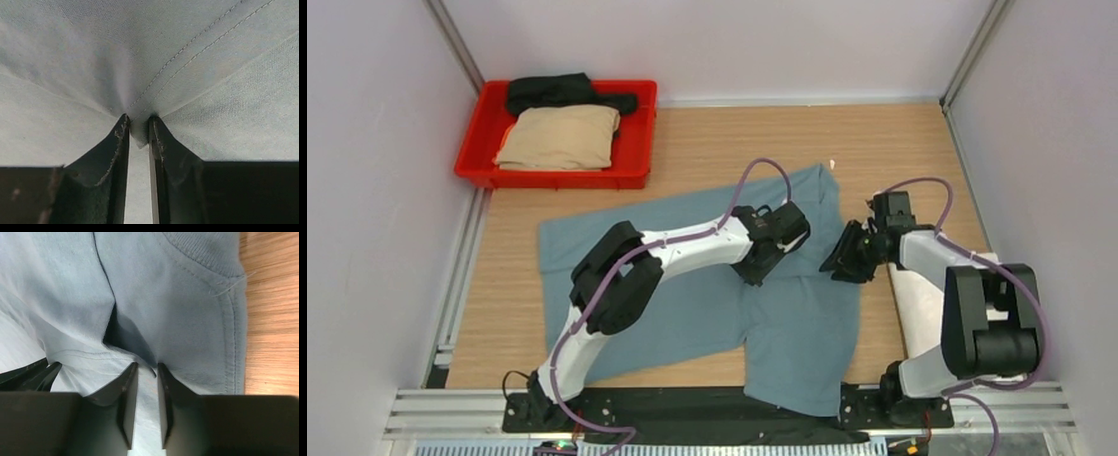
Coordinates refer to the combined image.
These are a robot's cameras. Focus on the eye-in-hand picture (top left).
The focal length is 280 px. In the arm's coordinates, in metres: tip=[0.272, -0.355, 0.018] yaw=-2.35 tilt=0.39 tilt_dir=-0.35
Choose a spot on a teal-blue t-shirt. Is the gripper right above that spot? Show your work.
Teal-blue t-shirt: at (133, 0)
Spot straight below the gripper: (141, 120)
Gap right in the picture ≈ -0.002 m
Gap up in the picture ≈ 0.064 m
Picture right, in the arm's axes = (cos(yaw), sin(yaw)) = (cos(-2.35), sin(-2.35)) = (-0.703, -0.711)
Picture up, in the arm's axes = (-sin(yaw), cos(yaw)) = (0.711, -0.703)
Move = gap right · picture right + gap up · picture up = -0.002 · (-0.703, -0.711) + 0.064 · (0.711, -0.703) = (0.047, -0.044) m
New position = tip + move = (0.272, -0.355) + (0.047, -0.044) = (0.319, -0.399) m
Distance to move = √(0.047² + (-0.044)²) = 0.064 m
Lined up (within 0.02 m)? 0.064 ≥ 0.02, so no
